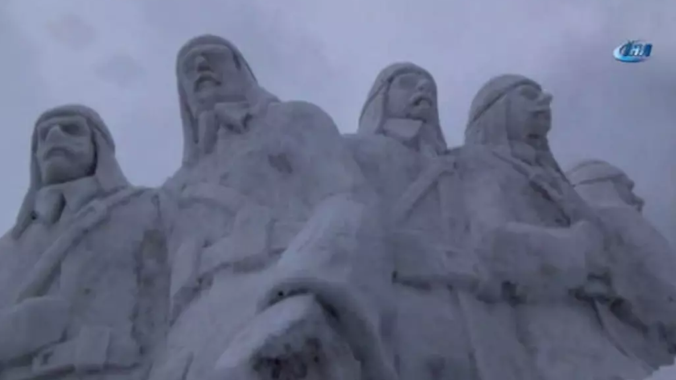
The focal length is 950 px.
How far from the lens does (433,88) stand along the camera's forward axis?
705 centimetres

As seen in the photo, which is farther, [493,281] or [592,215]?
[592,215]

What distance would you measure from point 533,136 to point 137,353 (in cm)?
334

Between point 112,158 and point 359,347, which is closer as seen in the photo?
point 359,347

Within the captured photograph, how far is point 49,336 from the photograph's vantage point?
5.27 meters

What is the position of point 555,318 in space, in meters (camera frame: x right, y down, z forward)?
(1.27, 0.75, 5.57)

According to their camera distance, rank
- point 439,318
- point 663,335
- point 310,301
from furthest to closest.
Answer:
1. point 663,335
2. point 439,318
3. point 310,301

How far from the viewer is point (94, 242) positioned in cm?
591

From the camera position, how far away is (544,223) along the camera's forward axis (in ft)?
20.9

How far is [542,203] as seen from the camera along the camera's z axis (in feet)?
21.3

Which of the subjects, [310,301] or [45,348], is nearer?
[310,301]

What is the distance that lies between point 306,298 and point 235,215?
73.0 inches

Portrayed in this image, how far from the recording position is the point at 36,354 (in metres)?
5.24

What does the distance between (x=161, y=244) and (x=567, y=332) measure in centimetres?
258

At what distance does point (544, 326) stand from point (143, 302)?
2378mm

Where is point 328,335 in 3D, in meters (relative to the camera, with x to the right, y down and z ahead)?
(-0.04, 0.57, 3.71)

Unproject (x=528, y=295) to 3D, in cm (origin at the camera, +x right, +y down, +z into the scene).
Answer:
(112, 62, 561)

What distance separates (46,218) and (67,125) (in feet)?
2.52

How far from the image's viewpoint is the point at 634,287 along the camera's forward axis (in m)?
6.20

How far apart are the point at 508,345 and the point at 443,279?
1.65 ft

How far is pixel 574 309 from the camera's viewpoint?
5.76 meters

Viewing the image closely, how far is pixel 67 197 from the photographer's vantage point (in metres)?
6.28

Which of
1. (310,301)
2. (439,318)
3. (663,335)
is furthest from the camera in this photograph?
(663,335)
